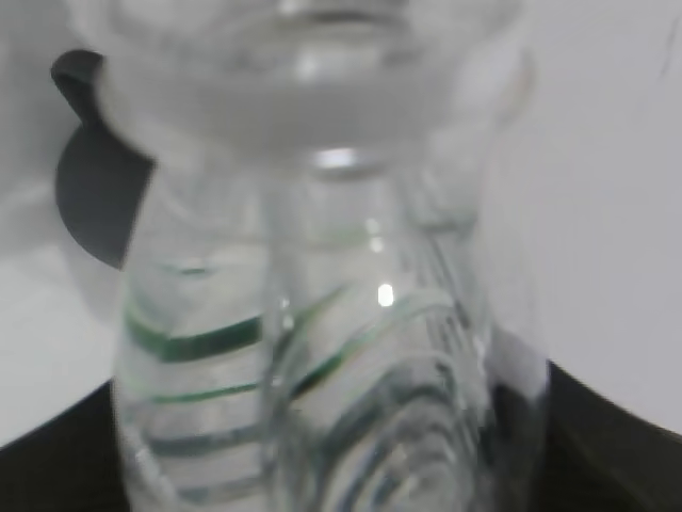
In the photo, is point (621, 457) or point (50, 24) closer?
point (621, 457)

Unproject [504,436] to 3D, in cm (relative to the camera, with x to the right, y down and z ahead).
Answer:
(2.8, 3.5, 9.1)

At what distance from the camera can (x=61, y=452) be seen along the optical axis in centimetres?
6.7

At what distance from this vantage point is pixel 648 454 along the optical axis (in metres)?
0.06

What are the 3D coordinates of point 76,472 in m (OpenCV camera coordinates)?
(-0.032, 0.028, 0.062)

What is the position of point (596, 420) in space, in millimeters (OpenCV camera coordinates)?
(35, 26, 74)

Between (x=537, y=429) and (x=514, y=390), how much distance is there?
0.01 meters

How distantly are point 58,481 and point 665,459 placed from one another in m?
0.07

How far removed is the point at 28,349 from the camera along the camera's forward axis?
0.27 metres

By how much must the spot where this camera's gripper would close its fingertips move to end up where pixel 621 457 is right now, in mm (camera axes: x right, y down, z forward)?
(35, 1, -57)

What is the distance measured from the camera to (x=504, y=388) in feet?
0.30

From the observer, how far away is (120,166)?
253 millimetres

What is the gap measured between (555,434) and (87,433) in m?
0.06

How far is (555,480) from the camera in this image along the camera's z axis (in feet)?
0.23

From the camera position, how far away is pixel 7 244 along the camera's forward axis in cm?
24.7

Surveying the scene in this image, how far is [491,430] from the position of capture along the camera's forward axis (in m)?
0.10

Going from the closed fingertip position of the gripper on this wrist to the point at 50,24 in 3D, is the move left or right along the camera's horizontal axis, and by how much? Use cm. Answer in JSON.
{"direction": "left", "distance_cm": 13.3}

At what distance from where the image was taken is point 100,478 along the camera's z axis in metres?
0.06

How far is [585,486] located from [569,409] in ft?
0.05

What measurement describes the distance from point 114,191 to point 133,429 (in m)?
0.20

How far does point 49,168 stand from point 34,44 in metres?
0.06
